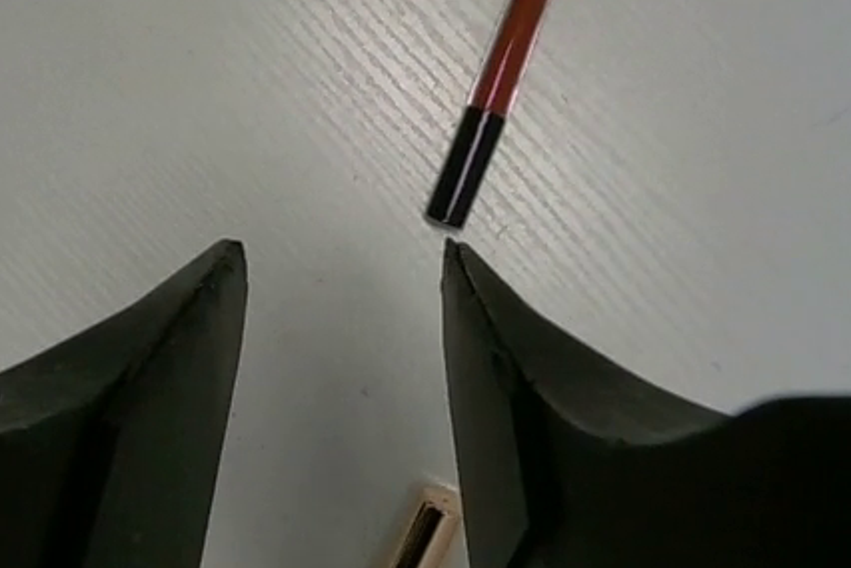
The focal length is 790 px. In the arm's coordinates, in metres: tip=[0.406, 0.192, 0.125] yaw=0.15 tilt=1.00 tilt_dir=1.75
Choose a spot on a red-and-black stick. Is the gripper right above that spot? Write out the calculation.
Red-and-black stick: pixel (500, 103)
Going straight down, the gripper lands at: (370, 262)
Error right in the picture: about 0.042 m
Error up in the picture: about 0.052 m
Picture right, in the arm's axes = (cos(yaw), sin(yaw)) = (cos(0.15), sin(0.15)) = (0.989, 0.149)
Picture up, in the arm's axes = (-sin(yaw), cos(yaw)) = (-0.149, 0.989)
Move = error right * picture right + error up * picture up = 0.042 * (0.989, 0.149) + 0.052 * (-0.149, 0.989) = (0.034, 0.058) m
Target = tip + move = (0.406, 0.192) + (0.034, 0.058) = (0.440, 0.250) m
Distance to move = sqrt(0.034^2 + 0.058^2) = 0.067 m
Lined up (within 0.02 m)? 0.067 >= 0.02, so no
